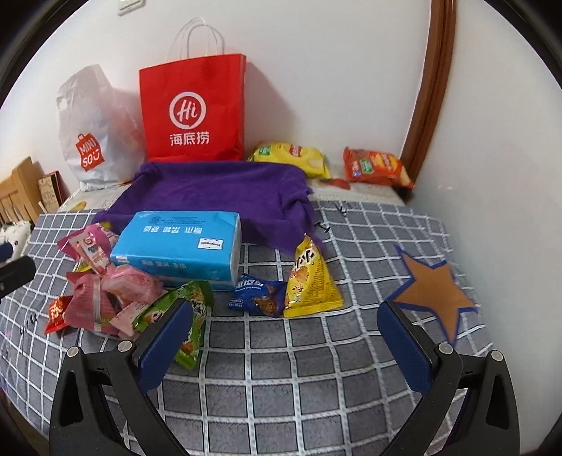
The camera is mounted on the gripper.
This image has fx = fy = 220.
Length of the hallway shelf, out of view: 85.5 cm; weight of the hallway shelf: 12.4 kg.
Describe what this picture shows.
A table with a patterned cloth holds colorful packets, a blue and white box, a folded purple cloth and shopping bags near a white wall, with dark gripper fingers in the foreground.
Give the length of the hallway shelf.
85.5 cm
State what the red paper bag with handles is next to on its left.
It is next to a white plastic bag with a red-orange logo.
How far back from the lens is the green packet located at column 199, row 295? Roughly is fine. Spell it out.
Eighteen centimetres.
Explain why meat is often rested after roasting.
Resting lets the juices settle back through the meat so it stays moist when cut.
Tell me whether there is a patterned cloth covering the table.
Yes, a patterned cloth covers the table.
